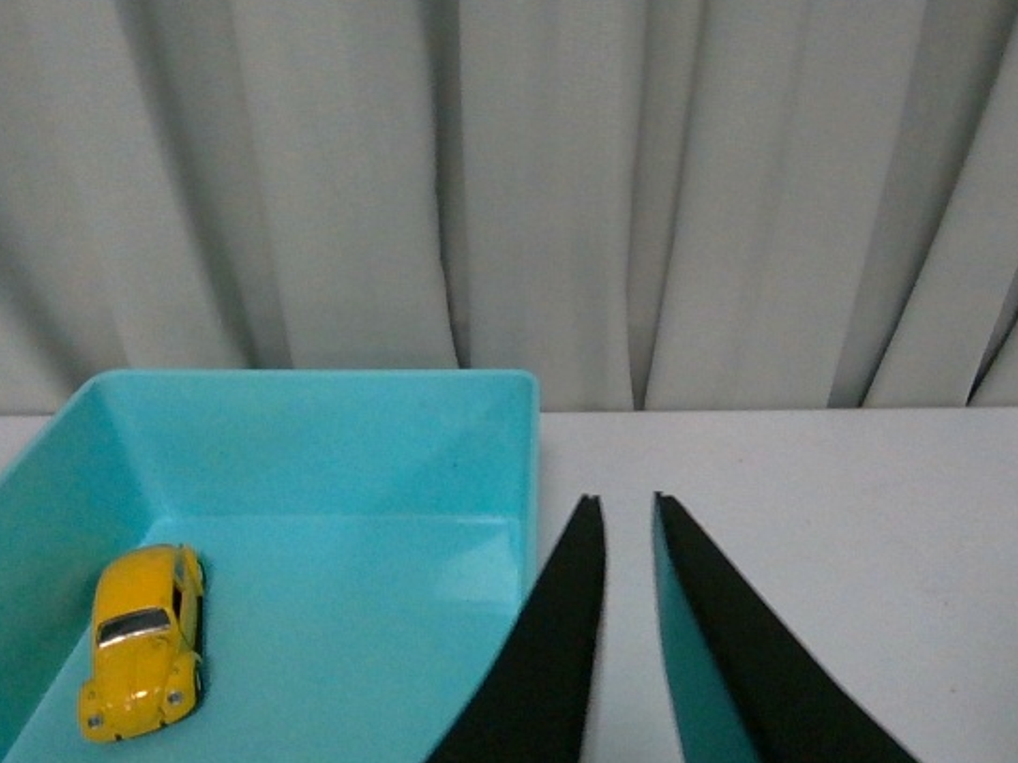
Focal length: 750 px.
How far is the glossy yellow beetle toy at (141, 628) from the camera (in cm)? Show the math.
True span ≈ 8.9 cm
Endpoints: (137, 737), (144, 547)
Span in pixels = √((144 - 137)² + (737 - 547)²) = 190 px
Distance from the camera = focal length × true span / span in pixels = 750 × 8.9 / 190 = 35.1 cm
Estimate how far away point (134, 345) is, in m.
0.494
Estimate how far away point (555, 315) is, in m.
0.497
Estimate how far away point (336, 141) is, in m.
0.419
